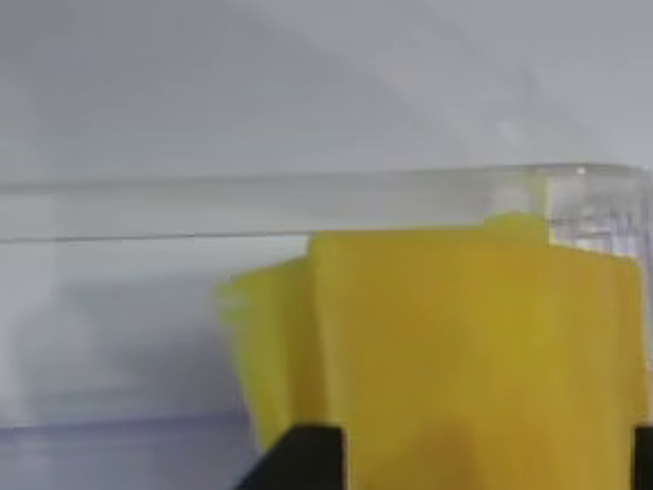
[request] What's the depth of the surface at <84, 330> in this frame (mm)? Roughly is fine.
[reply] Close to 239 mm.
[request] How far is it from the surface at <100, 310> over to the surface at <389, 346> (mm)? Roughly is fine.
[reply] Best guess: 114 mm.
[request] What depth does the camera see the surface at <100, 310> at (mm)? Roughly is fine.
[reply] I'd say 238 mm.
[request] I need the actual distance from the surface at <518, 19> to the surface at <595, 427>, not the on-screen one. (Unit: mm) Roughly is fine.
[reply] I get 97 mm.
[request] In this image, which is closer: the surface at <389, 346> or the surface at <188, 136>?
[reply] The surface at <389, 346> is in front.
